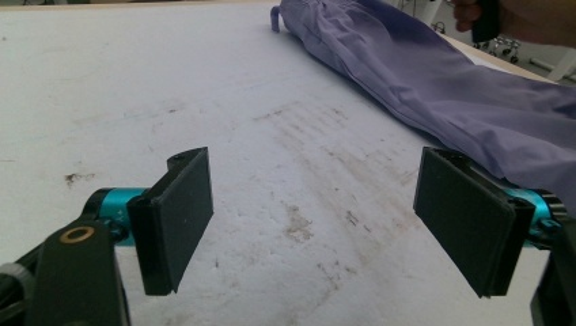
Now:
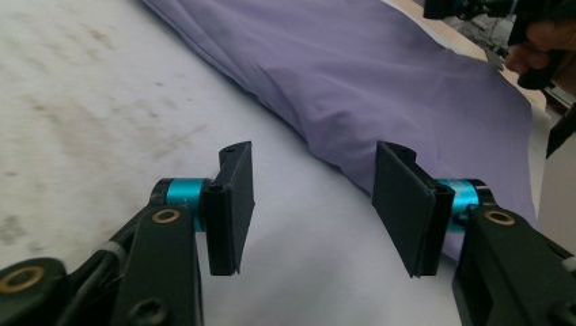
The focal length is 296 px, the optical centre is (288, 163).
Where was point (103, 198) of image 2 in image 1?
[386, 206]
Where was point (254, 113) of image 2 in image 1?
hidden
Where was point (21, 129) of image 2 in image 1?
[328, 165]
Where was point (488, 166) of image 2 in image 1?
out of view
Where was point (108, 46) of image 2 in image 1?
[345, 117]
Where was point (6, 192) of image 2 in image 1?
[339, 198]
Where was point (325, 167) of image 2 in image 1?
hidden
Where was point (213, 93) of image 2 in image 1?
[416, 145]
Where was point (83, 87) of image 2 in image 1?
[345, 142]
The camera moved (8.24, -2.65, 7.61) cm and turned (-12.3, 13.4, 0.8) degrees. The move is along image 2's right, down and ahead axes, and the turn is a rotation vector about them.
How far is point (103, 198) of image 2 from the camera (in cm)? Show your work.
Match in image 1: (386, 206)
Lens distortion: small
Without the rotation = (386, 206) rotated by (12.3, -13.4, -0.8) degrees = (313, 141)
Shift in x = 313 - 103 = 210 px
Pixels from centre = 313 - 288 = 25 px
Depth = (focal length * move right - pixels from centre * move ahead) / shift = (296 * 8.24 - 25 * 7.61) / 210 = (2439.04 - 190.25) / 210 = 2248.79 / 210 = 10.7 cm
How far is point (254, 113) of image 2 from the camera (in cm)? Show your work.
Match in image 1: hidden, so can't triangulate
Depth ≈ 15.7 cm
